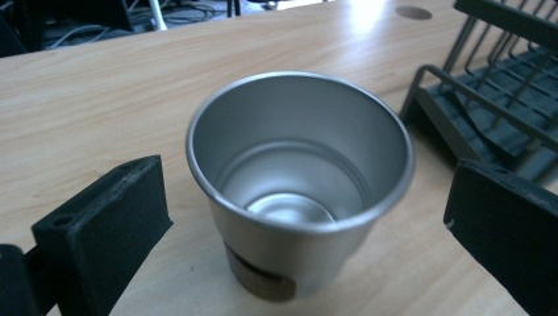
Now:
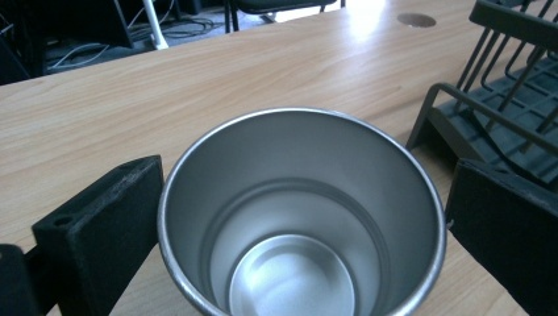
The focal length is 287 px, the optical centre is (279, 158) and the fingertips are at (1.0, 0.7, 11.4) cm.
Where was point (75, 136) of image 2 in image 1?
[90, 103]
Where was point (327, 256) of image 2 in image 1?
[319, 212]
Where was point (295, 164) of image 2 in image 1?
[295, 122]
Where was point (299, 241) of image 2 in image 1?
[295, 200]
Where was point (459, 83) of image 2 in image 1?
[445, 66]
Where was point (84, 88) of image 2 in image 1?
[96, 61]
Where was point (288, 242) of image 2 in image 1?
[286, 201]
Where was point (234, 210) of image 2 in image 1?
[240, 165]
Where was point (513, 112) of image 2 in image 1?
[491, 95]
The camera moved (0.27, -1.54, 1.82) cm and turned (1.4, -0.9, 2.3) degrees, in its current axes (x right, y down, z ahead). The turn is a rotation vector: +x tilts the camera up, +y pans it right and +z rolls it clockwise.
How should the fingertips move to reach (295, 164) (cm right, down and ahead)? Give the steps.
In image 1: (295, 122)
Lens distortion: small
Corrected for the turn = (295, 122) rotated by (-1.4, 0.9, -2.3) degrees = (298, 128)
Disparity in y = 128 - 164 = -36 px
Pixels from centre = 128 - 158 = -30 px
Depth = (focal length * move down - pixels from centre * move ahead) / disparity = (287 * (-1.54) - (-30) * 1.82) / (-36) = (-441.98 - (-54.6)) / (-36) = -387.38 / (-36) = 10.8 cm
Right of the camera = (x - centre x) * depth / focal length = (295 - 279) * 10.8 / 287 = 0.6 cm
Down from the camera = (y - centre y) * depth / focal length = (164 - 158) * 10.8 / 287 = 0.2 cm
From the fingertips = (right, down, depth) - fingertips = (0.6, 0.2, 10.8) - (1.0, 0.7, 11.4) = (-0.4, -0.5, -0.6) cm
Between the fingers? yes
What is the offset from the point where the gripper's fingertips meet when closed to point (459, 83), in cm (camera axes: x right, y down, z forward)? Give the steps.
In image 1: (445, 66)
Lens distortion: small
Corrected for the turn = (445, 66) rotated by (-1.4, 0.9, -2.3) degrees = (446, 66)
Disparity in y = 66 - 83 = -17 px
Pixels from centre = 66 - 158 = -92 px
Depth = (focal length * move down - pixels from centre * move ahead) / disparity = (287 * (-1.54) - (-92) * 1.82) / (-17) = (-441.98 - (-167.44)) / (-17) = -274.54 / (-17) = 16.1 cm
Right of the camera ~ 10.2 cm
Down from the camera ~ -4.3 cm
From the fingertips = (right, down, depth) - fingertips = (10.2, -4.3, 16.1) - (1.0, 0.7, 11.4) = (9.2, -5.0, 4.7) cm
Between the fingers? no
